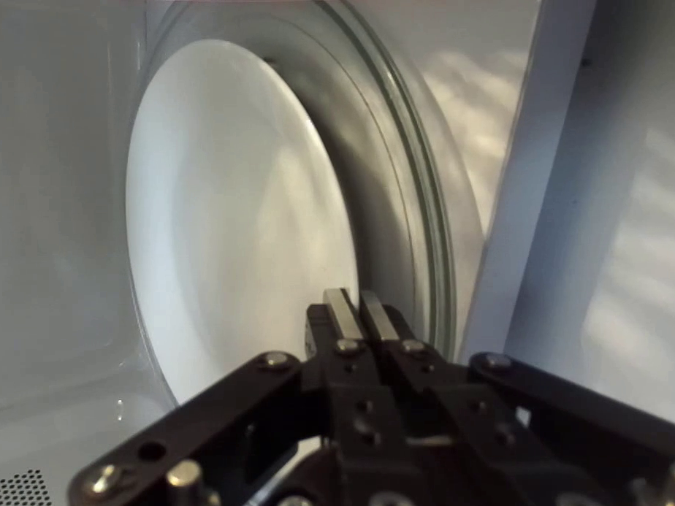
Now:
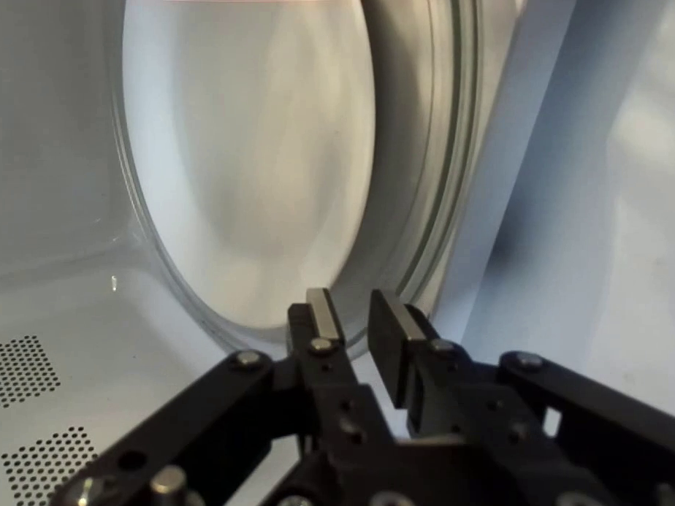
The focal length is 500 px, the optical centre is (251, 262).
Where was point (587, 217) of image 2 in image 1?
hidden
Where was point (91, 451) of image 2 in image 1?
out of view
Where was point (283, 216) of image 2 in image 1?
hidden
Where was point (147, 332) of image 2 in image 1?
hidden
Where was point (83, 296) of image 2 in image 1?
[88, 424]
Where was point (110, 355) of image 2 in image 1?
hidden
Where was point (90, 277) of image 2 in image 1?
[97, 403]
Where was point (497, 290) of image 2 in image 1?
hidden
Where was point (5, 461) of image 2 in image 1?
out of view
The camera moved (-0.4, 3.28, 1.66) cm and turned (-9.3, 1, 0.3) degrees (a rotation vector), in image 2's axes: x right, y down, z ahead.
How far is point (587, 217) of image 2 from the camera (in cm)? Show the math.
In image 1: hidden, so can't triangulate
Estimated depth ≈ 16.8 cm
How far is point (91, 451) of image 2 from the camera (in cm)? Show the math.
In image 1: out of view, so can't triangulate
Estimated depth ≈ 24.5 cm
